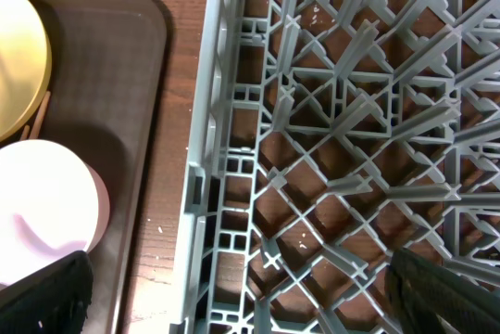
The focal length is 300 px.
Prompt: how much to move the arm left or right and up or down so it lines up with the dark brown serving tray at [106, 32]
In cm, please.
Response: Move 13.6 centimetres left and 6.8 centimetres up to align with the dark brown serving tray.

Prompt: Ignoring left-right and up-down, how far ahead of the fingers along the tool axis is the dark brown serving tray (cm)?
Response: Around 26.8 centimetres forward.

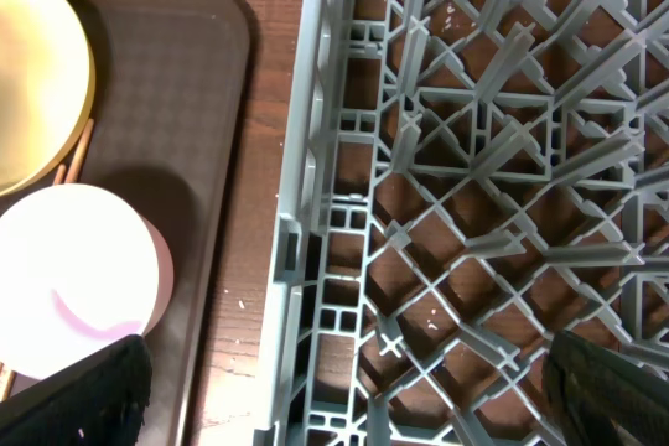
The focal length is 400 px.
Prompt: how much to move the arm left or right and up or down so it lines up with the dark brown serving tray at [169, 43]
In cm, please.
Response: Move 13.5 centimetres left and 6.8 centimetres up to align with the dark brown serving tray.

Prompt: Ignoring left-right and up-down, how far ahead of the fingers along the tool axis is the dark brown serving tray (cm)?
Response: Around 26.6 centimetres forward.

